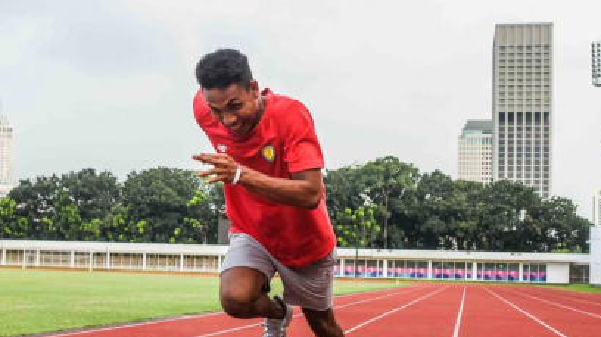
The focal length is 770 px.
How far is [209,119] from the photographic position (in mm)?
4321

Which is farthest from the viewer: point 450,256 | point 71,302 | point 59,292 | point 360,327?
point 450,256

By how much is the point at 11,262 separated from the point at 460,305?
5325 centimetres

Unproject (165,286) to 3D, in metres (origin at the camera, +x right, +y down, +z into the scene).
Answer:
(-5.24, 4.58, 29.44)

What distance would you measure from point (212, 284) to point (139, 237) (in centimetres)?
4156

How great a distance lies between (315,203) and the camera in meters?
3.80

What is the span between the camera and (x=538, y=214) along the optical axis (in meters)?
71.9

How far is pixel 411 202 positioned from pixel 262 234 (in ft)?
220

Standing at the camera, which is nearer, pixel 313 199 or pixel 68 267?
pixel 313 199

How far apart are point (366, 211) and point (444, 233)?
8046mm

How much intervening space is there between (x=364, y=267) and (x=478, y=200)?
16.4m

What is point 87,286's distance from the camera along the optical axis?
26.7 metres

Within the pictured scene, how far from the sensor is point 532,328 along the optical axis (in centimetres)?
1345

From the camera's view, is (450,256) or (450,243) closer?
(450,256)

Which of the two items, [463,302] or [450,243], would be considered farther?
[450,243]

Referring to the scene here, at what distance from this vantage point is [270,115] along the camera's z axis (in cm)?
406

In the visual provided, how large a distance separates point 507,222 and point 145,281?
43333mm

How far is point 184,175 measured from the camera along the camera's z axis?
254 ft

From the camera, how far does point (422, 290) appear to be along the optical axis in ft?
109

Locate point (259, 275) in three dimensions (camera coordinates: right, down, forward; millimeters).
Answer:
(-233, 618, 4380)

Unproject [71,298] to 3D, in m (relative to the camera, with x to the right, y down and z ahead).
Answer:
(-5.71, 3.23, 18.77)

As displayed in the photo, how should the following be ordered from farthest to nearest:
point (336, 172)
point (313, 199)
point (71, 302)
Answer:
point (336, 172) → point (71, 302) → point (313, 199)

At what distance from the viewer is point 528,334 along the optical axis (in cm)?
1218
